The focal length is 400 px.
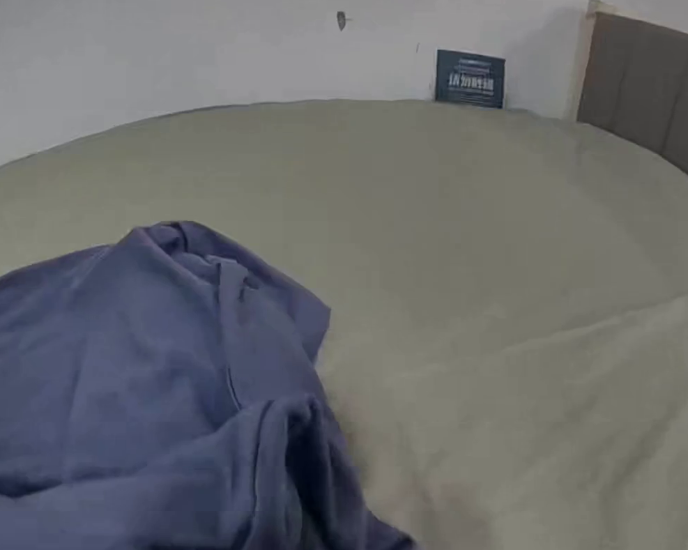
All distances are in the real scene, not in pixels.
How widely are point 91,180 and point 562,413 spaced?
610 mm

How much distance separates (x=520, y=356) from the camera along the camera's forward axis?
227 mm

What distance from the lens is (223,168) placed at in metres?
0.472

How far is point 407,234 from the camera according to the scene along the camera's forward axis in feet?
1.087

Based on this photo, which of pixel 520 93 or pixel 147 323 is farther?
pixel 520 93

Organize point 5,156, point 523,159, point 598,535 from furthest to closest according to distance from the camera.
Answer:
1. point 5,156
2. point 523,159
3. point 598,535

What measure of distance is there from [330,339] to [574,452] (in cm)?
15.5

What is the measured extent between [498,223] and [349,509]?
0.979ft

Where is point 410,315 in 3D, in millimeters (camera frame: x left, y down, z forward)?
(-43, 25, 252)

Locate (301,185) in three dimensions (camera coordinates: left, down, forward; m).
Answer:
(0.043, -0.094, 0.412)

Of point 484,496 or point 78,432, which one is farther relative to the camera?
point 78,432

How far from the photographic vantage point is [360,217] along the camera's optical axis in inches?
13.99

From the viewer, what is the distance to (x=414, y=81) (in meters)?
0.905

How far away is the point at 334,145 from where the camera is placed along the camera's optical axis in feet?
1.736

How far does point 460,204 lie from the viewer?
38.4 centimetres

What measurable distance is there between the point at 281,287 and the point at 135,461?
13.5 centimetres

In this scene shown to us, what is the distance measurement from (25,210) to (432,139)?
587mm

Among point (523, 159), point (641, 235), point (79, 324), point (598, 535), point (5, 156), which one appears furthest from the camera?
point (5, 156)

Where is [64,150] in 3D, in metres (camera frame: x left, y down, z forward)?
(0.593, -0.315, 0.719)

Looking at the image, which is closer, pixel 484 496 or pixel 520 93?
pixel 484 496

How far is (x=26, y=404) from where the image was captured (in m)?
0.180

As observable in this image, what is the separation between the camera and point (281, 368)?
20.7cm

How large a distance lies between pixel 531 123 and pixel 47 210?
83.8 cm
